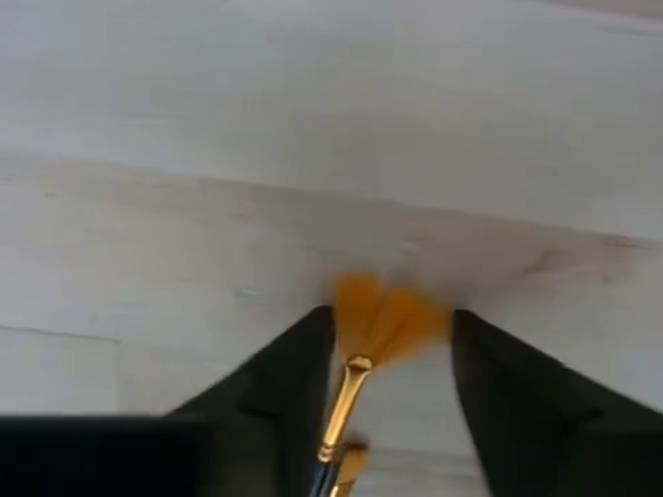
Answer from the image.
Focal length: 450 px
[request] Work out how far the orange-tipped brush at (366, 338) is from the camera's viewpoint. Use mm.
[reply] I'd say 107 mm.
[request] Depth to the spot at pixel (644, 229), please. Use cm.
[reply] I'd say 10.0 cm.
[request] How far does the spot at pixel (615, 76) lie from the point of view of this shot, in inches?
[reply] Roughly 3.5 in.
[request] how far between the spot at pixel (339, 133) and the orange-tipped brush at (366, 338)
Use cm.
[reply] Around 4.8 cm, point to point.
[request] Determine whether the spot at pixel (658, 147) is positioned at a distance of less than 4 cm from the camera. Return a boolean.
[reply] false
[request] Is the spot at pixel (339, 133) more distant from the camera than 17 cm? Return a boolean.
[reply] false
